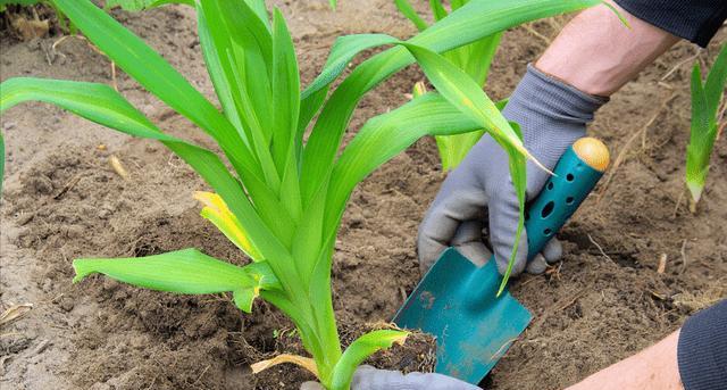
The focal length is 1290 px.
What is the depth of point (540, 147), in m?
1.175
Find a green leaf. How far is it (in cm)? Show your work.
Pixel: (184, 274)
Opposite edges: (73, 265), (280, 285)
Apparent size = sqrt((280 - 73)**2 + (285 - 265)**2) = 208 px
True size ~ 15.5 cm
Depth = focal length * true size / apparent size = 1290 * 15.5 / 208 = 96.1 cm
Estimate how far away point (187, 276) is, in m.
0.966
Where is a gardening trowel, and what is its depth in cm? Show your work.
Pixel: (475, 288)
Opposite edges: (436, 370), (600, 142)
Apparent size = sqrt((600 - 436)**2 + (370 - 142)**2) = 281 px
True size ~ 25.4 cm
Depth = focal length * true size / apparent size = 1290 * 25.4 / 281 = 116.6 cm
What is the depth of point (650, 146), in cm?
135.3
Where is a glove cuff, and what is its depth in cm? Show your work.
Pixel: (557, 97)
Opposite edges: (519, 83), (594, 111)
Apparent size = sqrt((594 - 519)**2 + (111 - 83)**2) = 80 px
True size ~ 7.4 cm
Depth = focal length * true size / apparent size = 1290 * 7.4 / 80 = 119.3 cm
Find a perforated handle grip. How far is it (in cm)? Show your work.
Pixel: (565, 191)
Opposite edges: (528, 259), (599, 140)
Apparent size = sqrt((599 - 528)**2 + (259 - 140)**2) = 139 px
True size ~ 12.3 cm
Depth = focal length * true size / apparent size = 1290 * 12.3 / 139 = 114.2 cm
